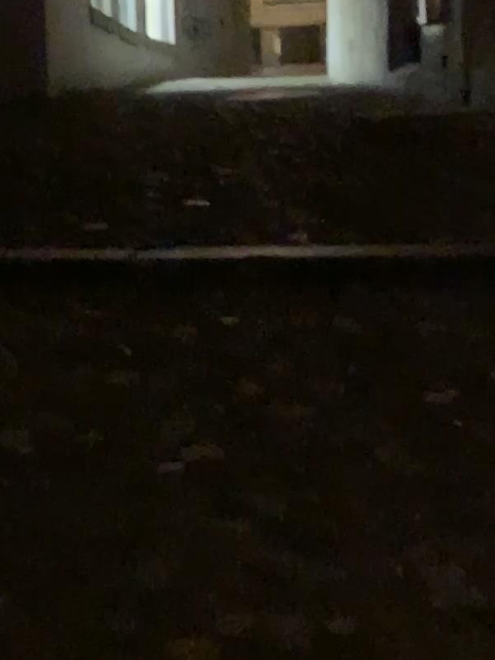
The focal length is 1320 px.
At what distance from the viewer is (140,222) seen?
15.8 feet

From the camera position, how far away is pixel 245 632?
7.41 feet

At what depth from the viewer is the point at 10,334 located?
3729mm

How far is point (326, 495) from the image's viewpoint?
2.75 meters

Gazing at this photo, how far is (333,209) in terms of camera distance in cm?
494

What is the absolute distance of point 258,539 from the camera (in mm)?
2572

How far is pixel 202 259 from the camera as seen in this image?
439cm

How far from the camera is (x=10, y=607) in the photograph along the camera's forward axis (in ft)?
7.60

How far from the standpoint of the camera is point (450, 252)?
4376 mm
